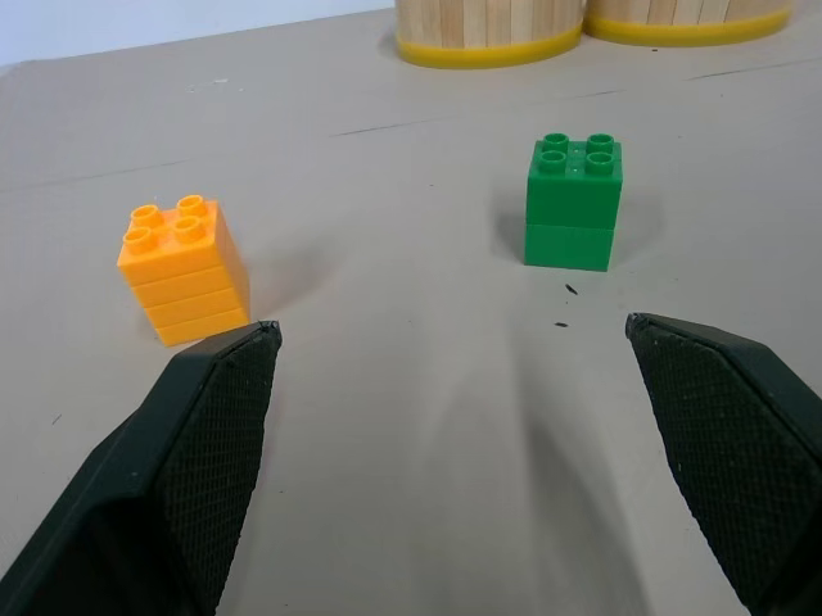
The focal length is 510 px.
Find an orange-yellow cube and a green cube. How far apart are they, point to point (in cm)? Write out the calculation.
Orange-yellow cube: pixel (181, 270), depth ~ 15.9 cm
Green cube: pixel (573, 200), depth ~ 16.8 cm
Gap in the image plane ~ 12.8 cm
Depth gap = 16.8 - 15.9 = 0.9 cm
Straight-line distance = sqrt(gap in the image plane**2 + depth gap**2) = sqrt(12.8**2 + 0.9**2) = 12.8 cm
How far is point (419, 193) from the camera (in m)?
0.237
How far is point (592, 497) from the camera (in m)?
0.121
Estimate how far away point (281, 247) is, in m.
0.213
